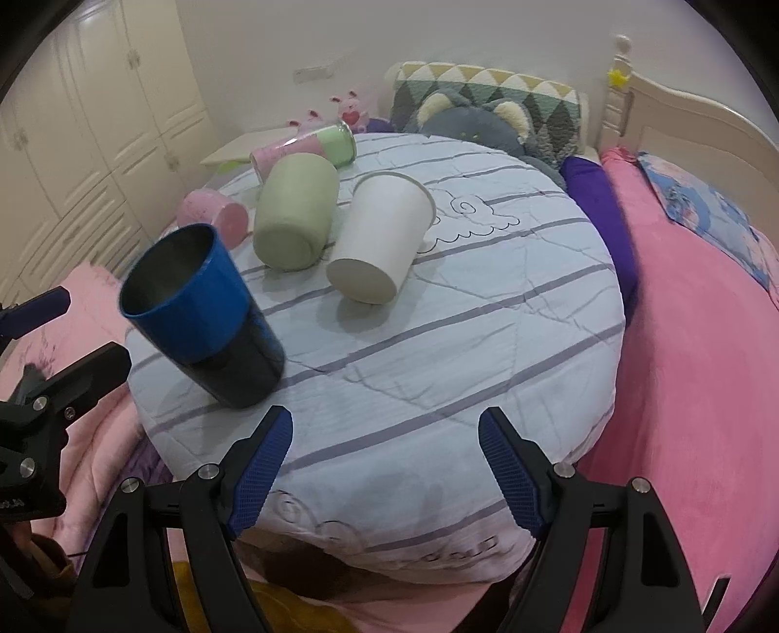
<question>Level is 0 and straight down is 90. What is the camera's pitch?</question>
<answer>53 deg</answer>
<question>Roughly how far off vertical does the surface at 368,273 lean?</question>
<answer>3 deg</answer>
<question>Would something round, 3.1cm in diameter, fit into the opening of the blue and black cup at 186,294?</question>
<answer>yes</answer>
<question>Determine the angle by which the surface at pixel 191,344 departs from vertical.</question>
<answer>2 deg</answer>
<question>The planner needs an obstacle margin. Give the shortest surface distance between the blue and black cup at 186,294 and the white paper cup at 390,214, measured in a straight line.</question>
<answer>5.4cm</answer>
